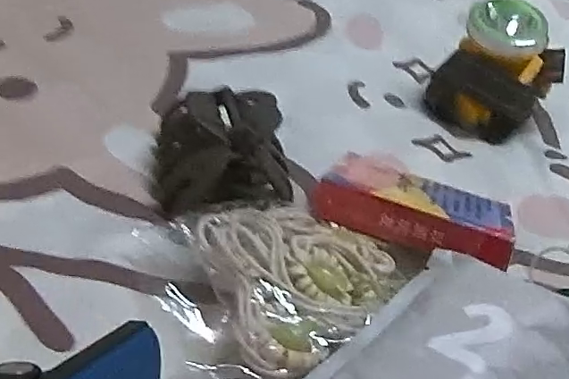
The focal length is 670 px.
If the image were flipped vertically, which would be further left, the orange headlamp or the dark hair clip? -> The dark hair clip.
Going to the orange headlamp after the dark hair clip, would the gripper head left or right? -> Right.
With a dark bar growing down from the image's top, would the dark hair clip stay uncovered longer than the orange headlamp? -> Yes.
